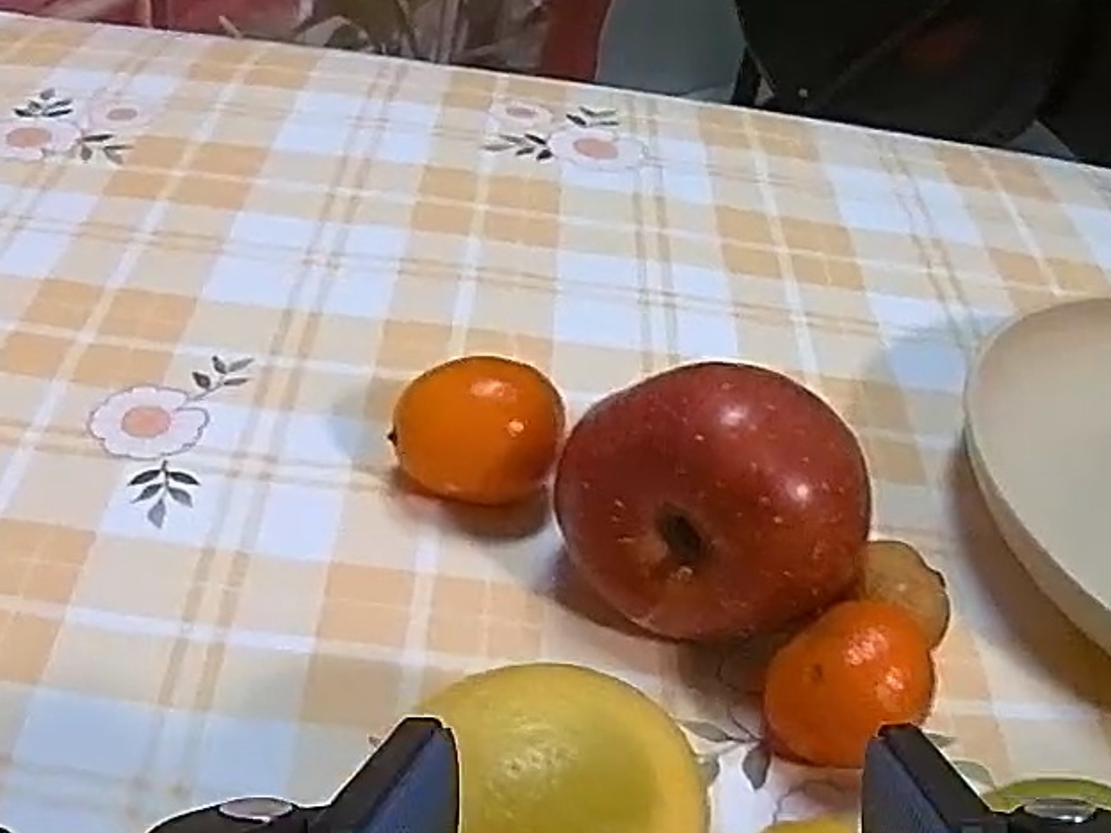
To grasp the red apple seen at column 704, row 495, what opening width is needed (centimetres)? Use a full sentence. The estimated width of the red apple seen at column 704, row 495 is 6.5 cm.
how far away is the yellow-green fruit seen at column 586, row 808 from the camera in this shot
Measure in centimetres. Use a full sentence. The depth of the yellow-green fruit seen at column 586, row 808 is 19.6 cm.
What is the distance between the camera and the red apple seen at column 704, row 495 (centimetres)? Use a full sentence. The red apple seen at column 704, row 495 is at a depth of 26.6 cm.
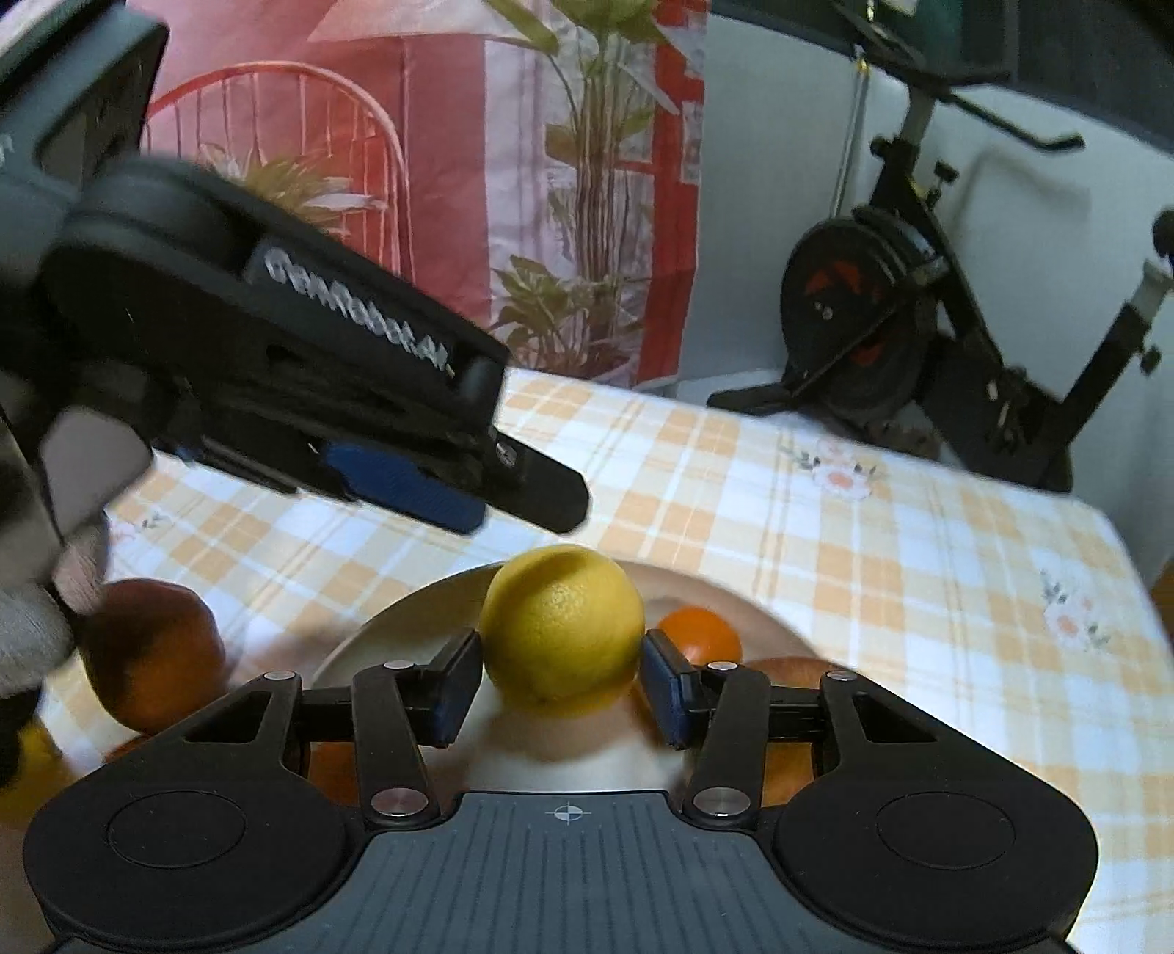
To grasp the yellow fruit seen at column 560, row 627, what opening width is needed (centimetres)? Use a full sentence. The estimated width of the yellow fruit seen at column 560, row 627 is 4.0 cm.
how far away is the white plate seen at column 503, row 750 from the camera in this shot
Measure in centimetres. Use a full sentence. The depth of the white plate seen at column 503, row 750 is 17.2 cm.
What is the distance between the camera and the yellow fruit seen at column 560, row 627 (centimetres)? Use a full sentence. The yellow fruit seen at column 560, row 627 is at a depth of 12.5 cm.
